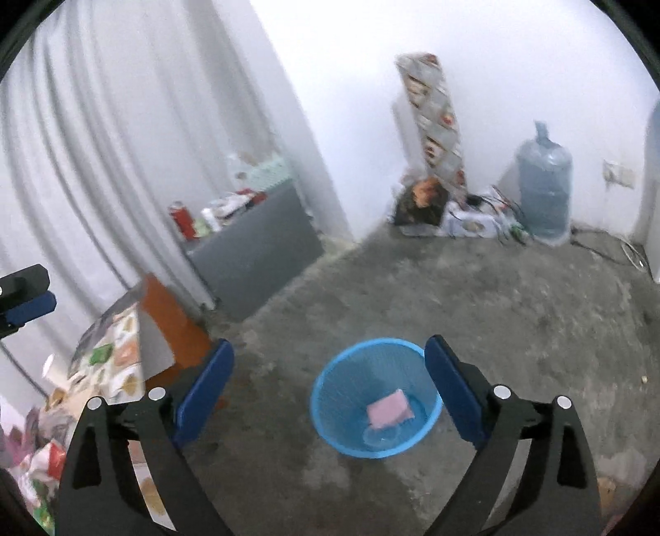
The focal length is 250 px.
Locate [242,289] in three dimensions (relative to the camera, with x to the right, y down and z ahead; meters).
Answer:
(-0.378, 0.075, 1.076)

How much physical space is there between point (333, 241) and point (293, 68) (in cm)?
92.3

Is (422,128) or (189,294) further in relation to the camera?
(189,294)

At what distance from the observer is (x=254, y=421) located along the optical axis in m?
0.69

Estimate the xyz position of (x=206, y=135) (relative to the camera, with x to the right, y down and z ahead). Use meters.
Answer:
(-0.613, -0.691, 1.045)

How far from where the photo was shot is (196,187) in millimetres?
1102

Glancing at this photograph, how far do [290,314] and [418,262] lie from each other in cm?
57.8

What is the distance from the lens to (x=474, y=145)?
0.95 metres

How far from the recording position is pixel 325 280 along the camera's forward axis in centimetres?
114.1

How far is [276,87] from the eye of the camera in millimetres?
910

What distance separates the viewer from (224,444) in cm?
63.5

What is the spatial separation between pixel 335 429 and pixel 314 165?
3.446 ft

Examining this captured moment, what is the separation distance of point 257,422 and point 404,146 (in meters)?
1.53

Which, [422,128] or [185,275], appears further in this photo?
[185,275]

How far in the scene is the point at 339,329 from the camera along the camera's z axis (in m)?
0.89

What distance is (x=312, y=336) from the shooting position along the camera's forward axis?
0.91 metres

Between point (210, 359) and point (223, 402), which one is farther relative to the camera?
point (223, 402)

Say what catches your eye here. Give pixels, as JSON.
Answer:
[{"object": "blue mesh waste basket", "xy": [330, 396]}, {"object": "clear plastic cup", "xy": [381, 436]}, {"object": "patterned cloth", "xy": [111, 363]}]
